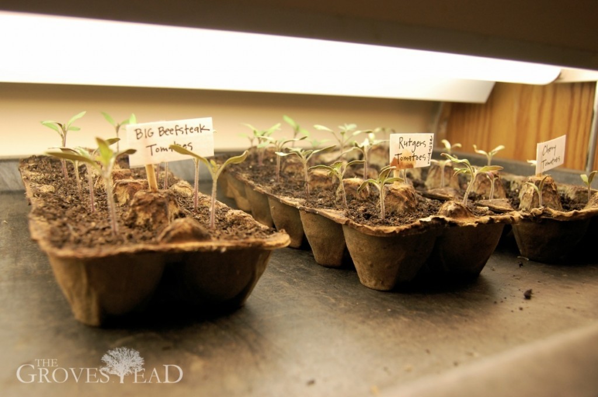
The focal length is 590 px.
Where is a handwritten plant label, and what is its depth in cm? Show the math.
Pixel: (167, 136)
Opposite edges: (128, 146), (214, 133)
Span in the image = √((214 - 128)² + (146 - 133)²) = 87 px
True span ≈ 4.5 cm
Distance from the camera = focal length × true span / span in the image = 590 × 4.5 / 87 = 30.5 cm
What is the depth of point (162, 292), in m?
0.290
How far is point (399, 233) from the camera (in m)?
0.308
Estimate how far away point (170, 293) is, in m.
0.290
